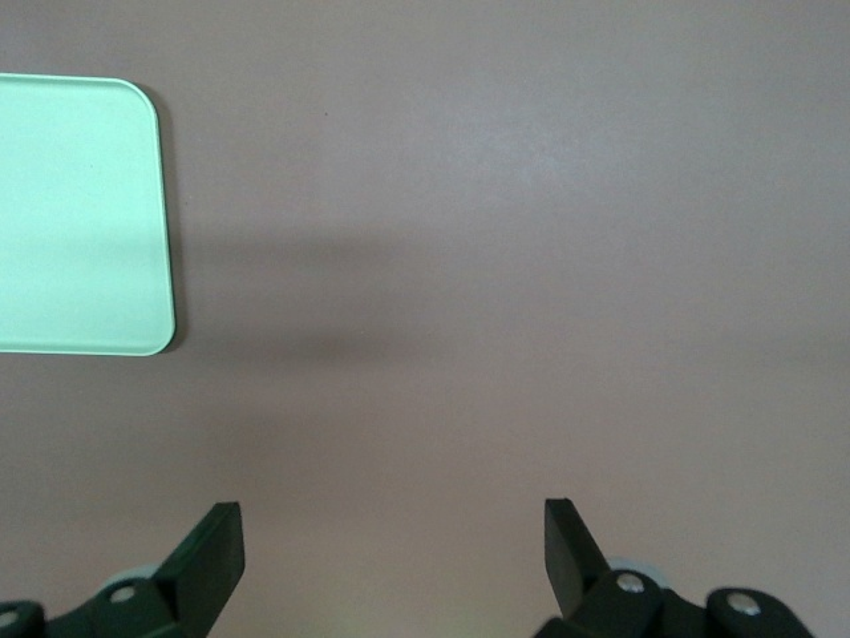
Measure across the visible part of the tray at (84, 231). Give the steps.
Physical size ≈ 26.8 cm
Opposite edges: (86, 79), (86, 352)
Apparent size = 352 - 79 = 273 px
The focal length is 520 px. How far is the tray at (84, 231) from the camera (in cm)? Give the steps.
Depth = focal length * physical size / apparent size = 520 * 26.8 / 273 = 51.0 cm
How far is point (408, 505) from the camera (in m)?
0.588
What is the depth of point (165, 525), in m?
0.591
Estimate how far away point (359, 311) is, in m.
0.531
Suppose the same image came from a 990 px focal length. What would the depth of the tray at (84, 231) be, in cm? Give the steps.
Depth = focal length * physical size / apparent size = 990 * 26.8 / 273 = 97.2 cm
